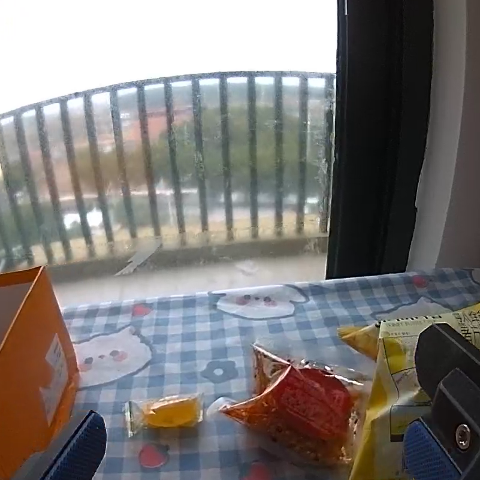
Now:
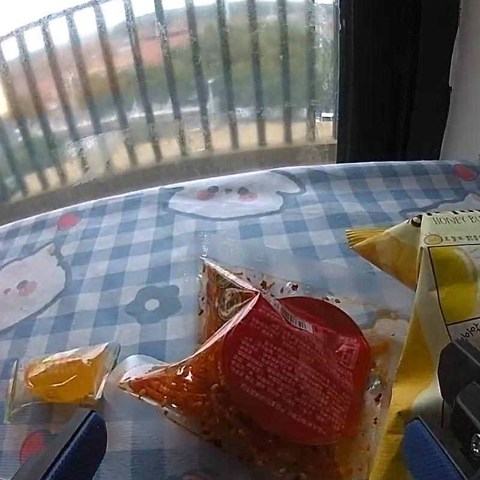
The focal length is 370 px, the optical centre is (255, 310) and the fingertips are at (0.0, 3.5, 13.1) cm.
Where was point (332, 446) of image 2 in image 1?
[333, 441]
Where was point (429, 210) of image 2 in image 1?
[389, 313]
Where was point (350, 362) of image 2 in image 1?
[340, 403]
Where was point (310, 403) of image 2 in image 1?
[321, 420]
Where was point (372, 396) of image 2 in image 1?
[352, 420]
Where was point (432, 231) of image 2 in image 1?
[385, 330]
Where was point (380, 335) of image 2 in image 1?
[356, 390]
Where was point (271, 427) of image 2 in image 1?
[302, 430]
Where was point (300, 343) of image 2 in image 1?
[314, 391]
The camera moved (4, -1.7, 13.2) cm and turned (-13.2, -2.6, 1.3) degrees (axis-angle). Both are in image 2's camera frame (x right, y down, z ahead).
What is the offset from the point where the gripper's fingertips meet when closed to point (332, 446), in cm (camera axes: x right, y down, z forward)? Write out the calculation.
Same point in image 1: (333, 441)
Lens distortion: large, but it has little effect on this depth
Without the rotation = (333, 441) rotated by (13.2, 2.6, -1.3) degrees = (348, 350)
Parallax in y = 350 - 446 = -96 px
Pixels from centre = 350 - 310 = 40 px
Depth = (focal length * move down - pixels from centre * move ahead) / parallax = (370 * (-1.7) - 40 * 13.2) / (-96) = (-629 - 528) / (-96) = -1157 / (-96) = 12.1 cm
Right of the camera ~ 2.7 cm
Down from the camera ~ 4.7 cm
From the fingertips = (right, down, depth) - fingertips = (2.7, 4.7, 12.1) - (0.0, 3.5, 13.1) = (2.7, 1.2, -1.0) cm
Would closing now pinch that exact spot? maybe
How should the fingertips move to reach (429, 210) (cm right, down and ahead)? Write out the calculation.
Same point in image 1: (389, 313)
Lens distortion: too large to triangulate
Estimated depth ~ 24.2 cm
Right of the camera ~ 12.7 cm
Down from the camera ~ -7.4 cm
From the fingertips = (right, down, depth) - fingertips = (12.7, -7.4, 24.2) - (0.0, 3.5, 13.1) = (12.7, -10.9, 11.1) cm
Would closing now pinch that exact spot? no
